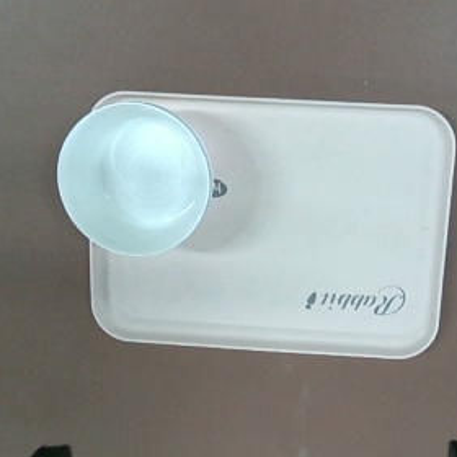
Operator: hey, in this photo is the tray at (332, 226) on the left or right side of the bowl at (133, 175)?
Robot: Right.
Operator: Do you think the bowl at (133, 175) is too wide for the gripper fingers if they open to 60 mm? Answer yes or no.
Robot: Yes.
